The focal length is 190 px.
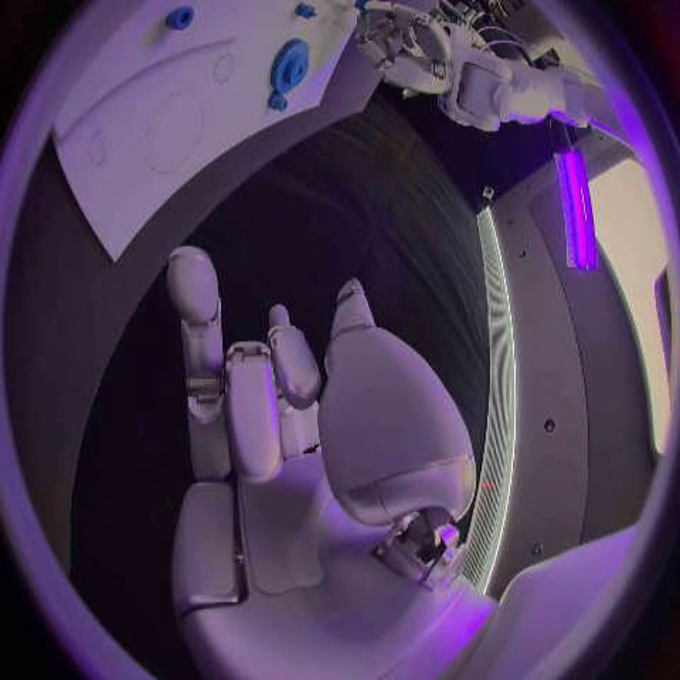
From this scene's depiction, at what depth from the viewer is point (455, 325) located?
106.5cm

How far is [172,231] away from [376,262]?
2.759 feet

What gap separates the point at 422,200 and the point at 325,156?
2.641ft

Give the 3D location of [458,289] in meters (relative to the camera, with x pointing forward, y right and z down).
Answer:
(1.170, 0.877, -0.289)

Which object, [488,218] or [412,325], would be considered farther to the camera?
[488,218]

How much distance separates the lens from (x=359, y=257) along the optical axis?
2.779 feet

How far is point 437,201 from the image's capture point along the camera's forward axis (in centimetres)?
134.4

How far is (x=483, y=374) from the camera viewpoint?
1.12 meters

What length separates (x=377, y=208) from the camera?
3.199 feet

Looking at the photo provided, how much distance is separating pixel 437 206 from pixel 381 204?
71.8cm

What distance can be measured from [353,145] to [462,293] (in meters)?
1.14

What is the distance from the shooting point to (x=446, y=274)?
1.14 metres

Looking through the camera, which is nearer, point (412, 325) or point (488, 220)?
point (412, 325)

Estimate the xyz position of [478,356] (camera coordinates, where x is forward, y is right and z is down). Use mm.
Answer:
(1129, 1020, 91)

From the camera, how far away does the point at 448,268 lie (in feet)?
3.82

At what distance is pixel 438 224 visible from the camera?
125.0 centimetres

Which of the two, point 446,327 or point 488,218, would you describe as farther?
point 488,218

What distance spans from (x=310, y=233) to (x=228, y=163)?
1.990 ft

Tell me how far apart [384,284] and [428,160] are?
1658mm

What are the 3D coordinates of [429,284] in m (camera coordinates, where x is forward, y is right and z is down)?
(1.030, 0.564, -0.268)

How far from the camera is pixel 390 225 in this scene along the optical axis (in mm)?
988
